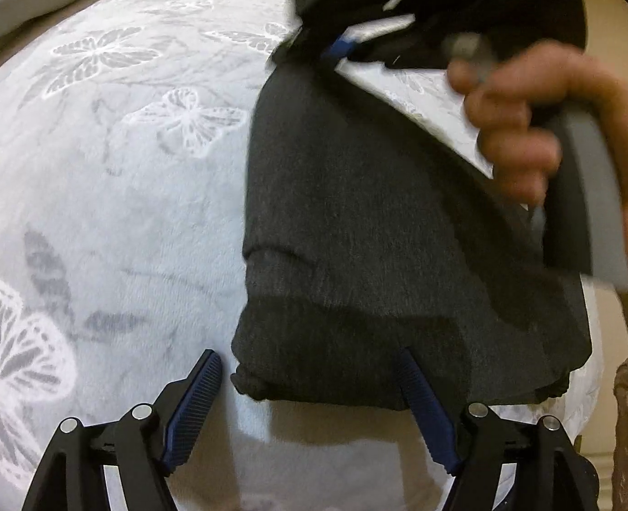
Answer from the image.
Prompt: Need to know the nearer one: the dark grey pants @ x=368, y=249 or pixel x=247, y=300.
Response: pixel x=247, y=300

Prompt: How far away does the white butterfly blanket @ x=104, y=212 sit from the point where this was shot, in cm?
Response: 11.0

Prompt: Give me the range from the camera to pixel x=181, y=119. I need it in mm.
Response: 148

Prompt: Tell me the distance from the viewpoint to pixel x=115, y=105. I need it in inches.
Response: 5.3

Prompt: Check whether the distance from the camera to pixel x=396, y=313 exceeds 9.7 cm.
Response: Yes.

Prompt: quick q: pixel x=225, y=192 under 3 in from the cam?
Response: No.

